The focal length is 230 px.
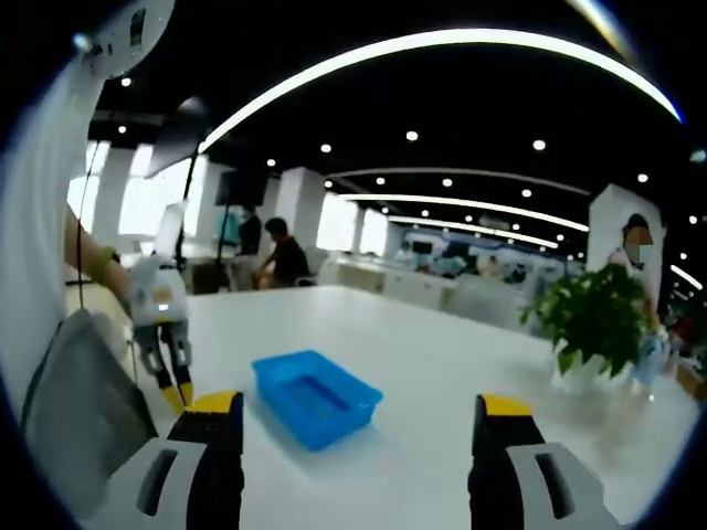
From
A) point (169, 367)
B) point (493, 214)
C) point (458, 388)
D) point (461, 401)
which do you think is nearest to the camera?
point (169, 367)

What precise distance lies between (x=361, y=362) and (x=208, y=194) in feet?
14.45

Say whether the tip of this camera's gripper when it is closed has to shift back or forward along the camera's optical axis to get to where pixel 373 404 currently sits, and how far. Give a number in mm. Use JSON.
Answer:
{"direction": "forward", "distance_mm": 151}

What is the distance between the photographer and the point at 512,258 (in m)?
4.07

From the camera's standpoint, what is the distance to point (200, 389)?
0.28 meters

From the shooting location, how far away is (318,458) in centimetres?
21.9

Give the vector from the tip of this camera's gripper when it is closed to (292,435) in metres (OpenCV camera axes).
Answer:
(-0.088, 0.137, 0.124)

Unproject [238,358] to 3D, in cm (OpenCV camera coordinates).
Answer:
(-23.6, 15.1, 40.8)

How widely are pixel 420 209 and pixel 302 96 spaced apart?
3516 millimetres

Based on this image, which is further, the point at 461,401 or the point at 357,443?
the point at 461,401

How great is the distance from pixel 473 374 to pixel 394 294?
2.49 meters

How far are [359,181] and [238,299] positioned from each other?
4535 millimetres

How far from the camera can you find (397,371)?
47.8 centimetres

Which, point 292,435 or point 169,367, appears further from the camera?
point 169,367

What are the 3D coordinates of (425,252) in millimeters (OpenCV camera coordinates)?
(1515, -666, 4977)

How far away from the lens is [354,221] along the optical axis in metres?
5.18

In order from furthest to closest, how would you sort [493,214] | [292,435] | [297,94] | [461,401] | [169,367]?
[493,214]
[297,94]
[461,401]
[169,367]
[292,435]

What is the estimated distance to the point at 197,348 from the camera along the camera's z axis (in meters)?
0.40

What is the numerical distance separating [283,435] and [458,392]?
0.34 m

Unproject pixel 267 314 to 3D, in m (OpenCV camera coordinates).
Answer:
(-0.281, 0.100, 0.701)

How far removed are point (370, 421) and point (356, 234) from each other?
5004mm

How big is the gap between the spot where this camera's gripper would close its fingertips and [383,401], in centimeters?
27.9

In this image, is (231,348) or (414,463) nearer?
(414,463)

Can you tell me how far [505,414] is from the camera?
72mm

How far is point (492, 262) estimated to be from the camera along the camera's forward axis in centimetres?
431.0

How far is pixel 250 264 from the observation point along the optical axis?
7.625ft

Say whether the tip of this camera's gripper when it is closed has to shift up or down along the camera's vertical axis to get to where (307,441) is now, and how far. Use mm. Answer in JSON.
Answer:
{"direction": "down", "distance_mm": 130}
